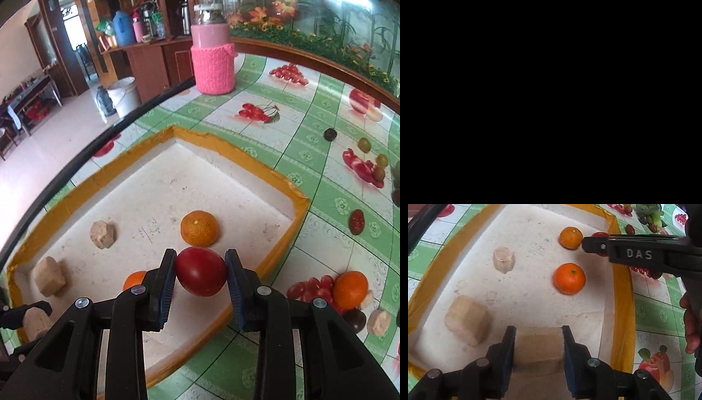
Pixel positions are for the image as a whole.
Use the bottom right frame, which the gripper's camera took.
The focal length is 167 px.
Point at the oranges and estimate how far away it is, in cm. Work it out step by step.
Pixel: (569, 278)
Opposite edges: (557, 268), (581, 290)
Apparent span = √((581 - 557)² + (290 - 268)²) = 33 px
Real span ≈ 3.5 cm
Depth = focal length × real span / apparent span = 167 × 3.5 / 33 = 17.7 cm
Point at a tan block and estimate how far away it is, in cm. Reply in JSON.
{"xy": [540, 348], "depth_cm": 9.6}
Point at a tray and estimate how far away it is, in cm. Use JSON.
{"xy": [621, 290], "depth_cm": 16.9}
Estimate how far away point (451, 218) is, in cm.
22.1
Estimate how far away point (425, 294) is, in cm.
12.9
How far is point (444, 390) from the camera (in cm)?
5.9
